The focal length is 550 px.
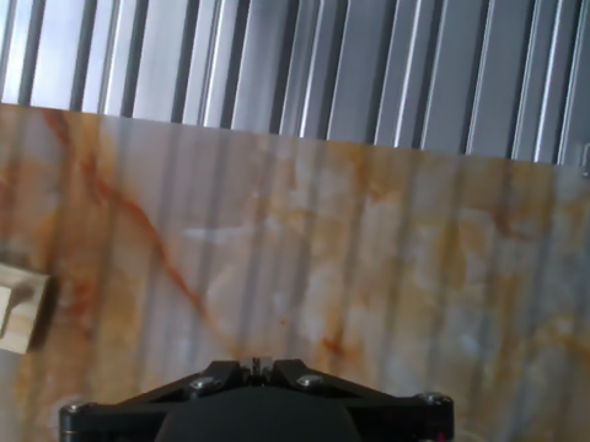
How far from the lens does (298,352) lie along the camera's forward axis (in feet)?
1.522

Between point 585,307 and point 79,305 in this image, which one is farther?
point 585,307

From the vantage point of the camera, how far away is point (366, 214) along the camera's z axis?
0.468 m

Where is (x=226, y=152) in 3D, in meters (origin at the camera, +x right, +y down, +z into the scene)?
(-0.056, -0.056, 0.452)

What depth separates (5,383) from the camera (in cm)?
43.7

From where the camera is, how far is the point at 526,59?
0.481 m

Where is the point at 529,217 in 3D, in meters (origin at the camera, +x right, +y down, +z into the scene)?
(0.198, -0.003, 0.484)

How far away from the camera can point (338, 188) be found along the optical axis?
0.464m

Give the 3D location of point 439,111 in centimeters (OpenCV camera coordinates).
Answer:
(12.1, -9.2, 47.3)

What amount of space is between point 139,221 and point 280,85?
161 millimetres

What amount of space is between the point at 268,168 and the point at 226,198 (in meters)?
0.042

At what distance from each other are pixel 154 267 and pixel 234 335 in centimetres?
8.7

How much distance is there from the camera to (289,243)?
46.1 centimetres

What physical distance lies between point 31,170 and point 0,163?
0.94 inches

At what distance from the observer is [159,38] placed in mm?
444

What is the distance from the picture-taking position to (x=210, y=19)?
448 millimetres

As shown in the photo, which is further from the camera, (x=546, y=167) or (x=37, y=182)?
(x=546, y=167)

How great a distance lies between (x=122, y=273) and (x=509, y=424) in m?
0.350

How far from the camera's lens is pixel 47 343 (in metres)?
0.440

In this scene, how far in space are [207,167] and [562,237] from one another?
30.7 centimetres

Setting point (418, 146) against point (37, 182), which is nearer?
point (37, 182)
